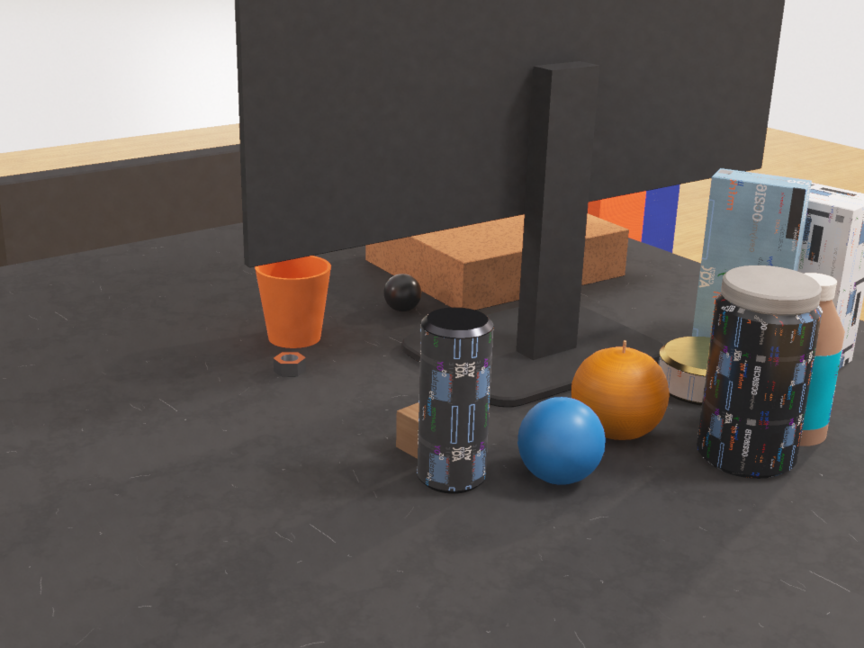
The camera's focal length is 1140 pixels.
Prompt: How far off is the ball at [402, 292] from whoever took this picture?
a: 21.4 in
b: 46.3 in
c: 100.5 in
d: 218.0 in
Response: b

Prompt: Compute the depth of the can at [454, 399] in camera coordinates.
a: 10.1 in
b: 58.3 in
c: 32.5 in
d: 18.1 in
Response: c

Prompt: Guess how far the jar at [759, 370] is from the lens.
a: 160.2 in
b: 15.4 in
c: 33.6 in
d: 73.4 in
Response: c

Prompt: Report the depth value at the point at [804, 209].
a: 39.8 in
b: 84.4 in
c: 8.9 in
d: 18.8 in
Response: a

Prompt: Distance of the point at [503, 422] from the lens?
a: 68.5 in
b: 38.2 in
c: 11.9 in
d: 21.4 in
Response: b

